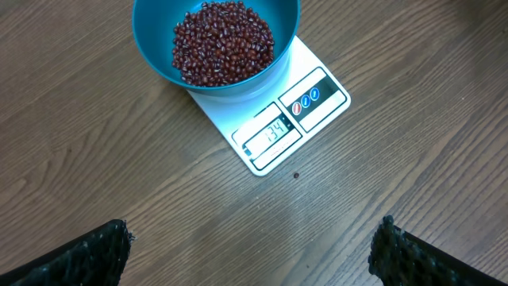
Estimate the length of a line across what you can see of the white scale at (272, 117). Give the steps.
Physical span: about 15.0 cm
Opposite edges: (224, 135), (319, 60)
Span in the image = sqrt((319 - 224)^2 + (135 - 60)^2) = 121 px
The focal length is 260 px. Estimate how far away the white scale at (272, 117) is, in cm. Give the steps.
Depth = focal length * physical span / span in the image = 260 * 15.0 / 121 = 32.2 cm
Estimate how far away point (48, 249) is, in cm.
31.3
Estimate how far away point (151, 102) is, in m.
0.345
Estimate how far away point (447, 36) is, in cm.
34.0
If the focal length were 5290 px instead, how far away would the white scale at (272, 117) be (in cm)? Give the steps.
Depth = focal length * physical span / span in the image = 5290 * 15.0 / 121 = 655.8 cm
